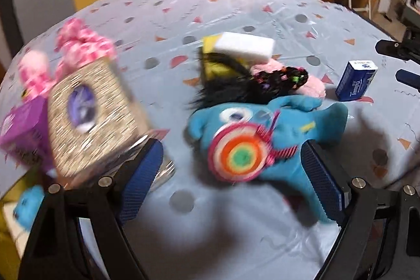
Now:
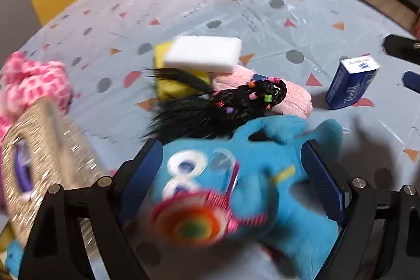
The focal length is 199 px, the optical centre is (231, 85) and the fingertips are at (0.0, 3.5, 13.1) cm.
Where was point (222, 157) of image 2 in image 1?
[263, 112]
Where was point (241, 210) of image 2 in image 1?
[278, 145]
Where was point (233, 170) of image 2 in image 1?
[271, 120]
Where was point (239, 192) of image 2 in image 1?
[277, 132]
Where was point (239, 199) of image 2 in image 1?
[278, 137]
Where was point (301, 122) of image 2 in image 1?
[317, 100]
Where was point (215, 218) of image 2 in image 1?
[259, 149]
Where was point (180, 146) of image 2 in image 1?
[230, 104]
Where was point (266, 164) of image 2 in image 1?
[294, 119]
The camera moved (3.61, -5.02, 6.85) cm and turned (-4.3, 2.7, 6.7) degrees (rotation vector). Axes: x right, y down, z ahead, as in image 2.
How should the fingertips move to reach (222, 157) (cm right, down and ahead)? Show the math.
Match in image 1: (263, 112)
Lens distortion: small
Corrected for the turn = (263, 112) rotated by (4.3, -2.7, -6.7) degrees = (255, 94)
Disparity in y = 94 - 157 = -63 px
Pixels from centre = 94 - 85 = 9 px
Depth = (focal length · move down - pixels from centre · move ahead) / disparity = (199 · (-5.02) - 9 · 6.85) / (-63) = (-998.98 - 61.65) / (-63) = -1060.63 / (-63) = 16.8 cm
Right of the camera ≈ -0.8 cm
Down from the camera ≈ 6.4 cm
From the fingertips = (right, down, depth) - fingertips = (-0.8, 6.4, 16.8) - (0.0, 3.5, 13.1) = (-0.8, 2.9, 3.7) cm
Is that point where the fingertips would close? no
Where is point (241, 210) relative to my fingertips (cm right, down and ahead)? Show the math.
Match in image 1: (278, 145)
Lens distortion: too large to triangulate
Estimated depth ≈ 12.1 cm
Right of the camera ≈ 0.7 cm
Down from the camera ≈ 8.9 cm
From the fingertips = (right, down, depth) - fingertips = (0.7, 8.9, 12.1) - (0.0, 3.5, 13.1) = (0.7, 5.4, -1.0) cm
Is that point where the fingertips would close? no
